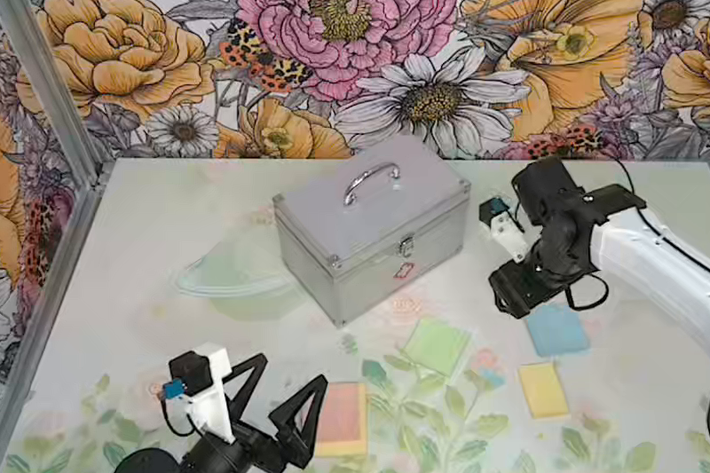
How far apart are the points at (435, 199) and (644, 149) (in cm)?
51.3
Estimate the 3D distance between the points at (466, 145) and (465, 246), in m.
0.236
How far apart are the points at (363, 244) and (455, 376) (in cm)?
23.9
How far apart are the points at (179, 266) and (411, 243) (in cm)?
39.4
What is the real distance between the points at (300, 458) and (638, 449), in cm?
49.6
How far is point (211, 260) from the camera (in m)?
1.110
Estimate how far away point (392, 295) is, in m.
1.059
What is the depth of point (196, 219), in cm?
116.4
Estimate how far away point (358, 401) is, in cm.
93.7
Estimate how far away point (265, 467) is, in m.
0.658
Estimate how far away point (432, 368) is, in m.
0.975
